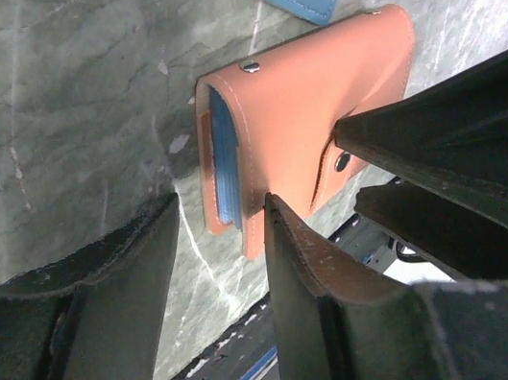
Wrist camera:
do i go right to grab the tan cover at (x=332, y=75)?
=> Yep
How far forward of the tool tip is the tan cover, along the tool axis? [millimeters] Answer in a sentence.
=> In the pointing direction, the distance still to close between the jaws and the tan cover is 39 mm.
